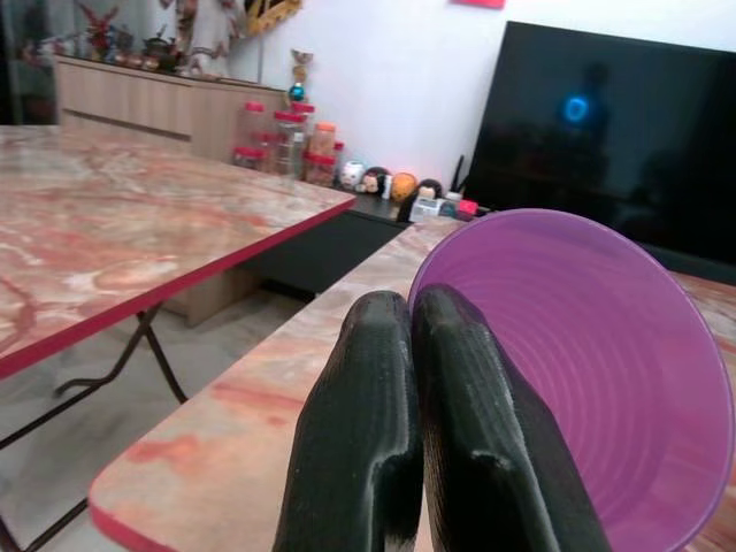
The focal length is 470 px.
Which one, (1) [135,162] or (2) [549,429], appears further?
(1) [135,162]

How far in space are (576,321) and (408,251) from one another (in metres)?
0.646

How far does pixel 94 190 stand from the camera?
805mm

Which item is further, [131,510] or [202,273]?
[202,273]

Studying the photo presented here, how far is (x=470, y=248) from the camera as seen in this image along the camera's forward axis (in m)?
0.122

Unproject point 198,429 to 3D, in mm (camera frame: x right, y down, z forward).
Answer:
(-122, 107, 325)

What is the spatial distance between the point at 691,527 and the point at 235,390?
332 mm

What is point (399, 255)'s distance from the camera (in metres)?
0.740

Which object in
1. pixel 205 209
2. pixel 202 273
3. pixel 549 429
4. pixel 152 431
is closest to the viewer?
pixel 549 429

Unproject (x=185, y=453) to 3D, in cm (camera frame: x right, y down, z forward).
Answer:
(-12.2, 11.6, 30.4)

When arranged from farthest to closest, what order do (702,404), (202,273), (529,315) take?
(202,273) > (529,315) > (702,404)

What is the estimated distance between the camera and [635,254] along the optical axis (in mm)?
116

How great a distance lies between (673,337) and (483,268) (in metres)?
0.048

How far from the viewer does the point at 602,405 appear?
0.408ft

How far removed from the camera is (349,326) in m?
0.080

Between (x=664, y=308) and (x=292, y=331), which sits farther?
(x=292, y=331)

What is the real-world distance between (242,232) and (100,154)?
0.574 m

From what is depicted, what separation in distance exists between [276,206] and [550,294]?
813mm

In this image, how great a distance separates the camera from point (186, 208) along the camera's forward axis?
0.791m

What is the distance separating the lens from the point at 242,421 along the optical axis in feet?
1.110

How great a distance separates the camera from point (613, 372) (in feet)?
0.405

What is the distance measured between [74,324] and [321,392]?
17.49 inches

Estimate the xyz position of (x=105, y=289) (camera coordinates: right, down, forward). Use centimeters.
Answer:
(-28.1, 1.3, 48.6)
